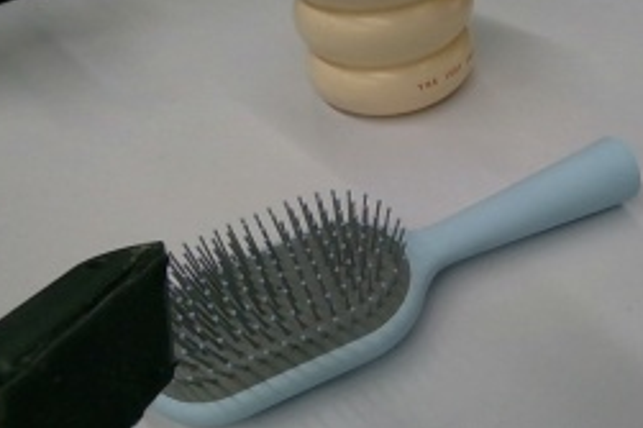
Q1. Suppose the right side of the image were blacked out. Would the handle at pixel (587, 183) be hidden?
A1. yes

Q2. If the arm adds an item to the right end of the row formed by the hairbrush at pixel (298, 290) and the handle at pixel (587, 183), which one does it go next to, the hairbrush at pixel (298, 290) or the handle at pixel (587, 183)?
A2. the handle

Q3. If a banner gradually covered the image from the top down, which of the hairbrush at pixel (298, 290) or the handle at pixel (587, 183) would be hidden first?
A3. the handle

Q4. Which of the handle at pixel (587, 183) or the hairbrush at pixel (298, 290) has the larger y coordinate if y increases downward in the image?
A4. the hairbrush

